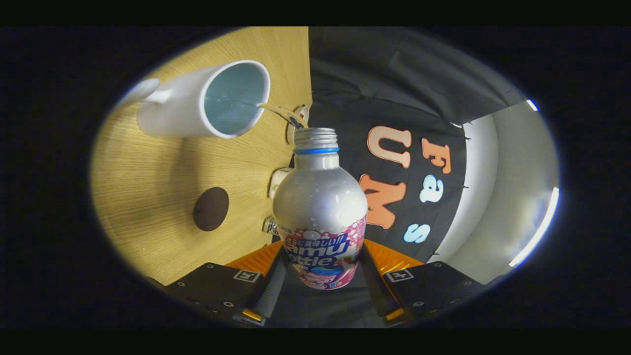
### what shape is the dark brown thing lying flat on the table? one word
Round

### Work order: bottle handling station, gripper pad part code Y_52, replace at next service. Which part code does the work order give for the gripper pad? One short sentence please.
The gripper pad part code is Y_52.

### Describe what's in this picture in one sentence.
A fisheye view shows a gripper holding an open silver bottle with a pink and blue label, next to a white mug and a dark disc on a wooden table, with colorful letters on a black backdrop.

### Looking at this photo, is point [304, 228] farther from the camera than the dark round coaster at [211, 208]? (Y/N)
N

